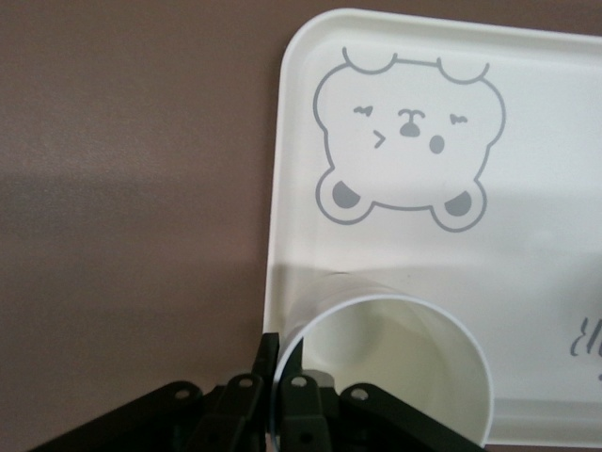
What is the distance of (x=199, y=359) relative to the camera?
0.657 feet

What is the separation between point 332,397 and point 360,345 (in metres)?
0.09

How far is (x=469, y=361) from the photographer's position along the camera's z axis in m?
0.15

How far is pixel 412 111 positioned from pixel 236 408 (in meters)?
0.16

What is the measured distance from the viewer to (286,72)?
0.580 ft

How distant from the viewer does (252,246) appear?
195 mm

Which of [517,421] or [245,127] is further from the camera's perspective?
[517,421]

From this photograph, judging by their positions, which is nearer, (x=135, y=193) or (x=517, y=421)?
(x=135, y=193)

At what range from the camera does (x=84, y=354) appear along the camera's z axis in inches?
7.73

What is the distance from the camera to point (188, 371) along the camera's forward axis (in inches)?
7.90

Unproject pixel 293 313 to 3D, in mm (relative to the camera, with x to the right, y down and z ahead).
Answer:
(-6, 43, 187)

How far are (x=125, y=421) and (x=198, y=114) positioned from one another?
14.2cm

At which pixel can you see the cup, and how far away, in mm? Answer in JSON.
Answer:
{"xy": [404, 367], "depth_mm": 189}

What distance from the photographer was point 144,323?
196 millimetres

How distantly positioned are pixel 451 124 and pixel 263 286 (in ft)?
0.43

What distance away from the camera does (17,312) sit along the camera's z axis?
0.630 ft

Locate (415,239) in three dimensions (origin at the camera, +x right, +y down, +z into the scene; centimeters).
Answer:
(6.0, 0.5, 19.7)
